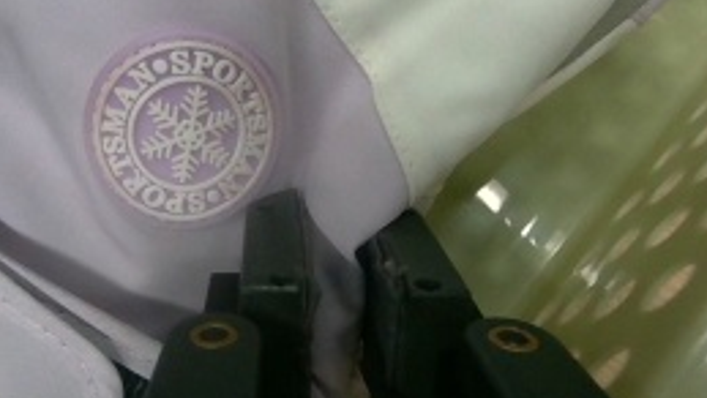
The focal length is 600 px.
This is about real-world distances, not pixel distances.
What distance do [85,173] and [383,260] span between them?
0.144ft

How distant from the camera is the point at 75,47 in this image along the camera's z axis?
3.04 inches

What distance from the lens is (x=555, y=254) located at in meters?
0.155

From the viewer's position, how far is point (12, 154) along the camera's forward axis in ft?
0.257

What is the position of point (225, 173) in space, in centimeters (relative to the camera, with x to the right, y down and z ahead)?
(-1.8, -0.4, 8.3)

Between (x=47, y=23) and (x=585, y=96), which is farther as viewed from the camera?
(x=585, y=96)

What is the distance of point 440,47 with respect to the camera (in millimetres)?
85

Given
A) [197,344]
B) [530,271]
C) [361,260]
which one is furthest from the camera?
[530,271]

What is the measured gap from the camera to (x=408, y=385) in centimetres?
7.7

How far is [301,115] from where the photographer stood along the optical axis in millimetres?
86

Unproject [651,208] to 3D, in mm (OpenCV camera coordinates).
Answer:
(59, 2, 129)

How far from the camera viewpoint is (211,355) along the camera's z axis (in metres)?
0.062

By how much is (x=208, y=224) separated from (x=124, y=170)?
1.4 centimetres

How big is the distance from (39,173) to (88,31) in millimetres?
21

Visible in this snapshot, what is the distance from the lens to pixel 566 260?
0.507 ft

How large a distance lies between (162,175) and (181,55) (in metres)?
0.017

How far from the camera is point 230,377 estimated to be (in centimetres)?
5.9

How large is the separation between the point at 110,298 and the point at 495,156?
11.2 cm

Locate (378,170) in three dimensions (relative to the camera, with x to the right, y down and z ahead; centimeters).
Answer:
(0.3, -0.4, 8.6)

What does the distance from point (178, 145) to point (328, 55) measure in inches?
0.97

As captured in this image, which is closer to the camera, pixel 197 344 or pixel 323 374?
pixel 197 344

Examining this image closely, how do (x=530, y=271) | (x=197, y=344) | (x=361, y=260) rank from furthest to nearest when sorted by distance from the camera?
(x=530, y=271) → (x=361, y=260) → (x=197, y=344)

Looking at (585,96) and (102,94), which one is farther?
(585,96)
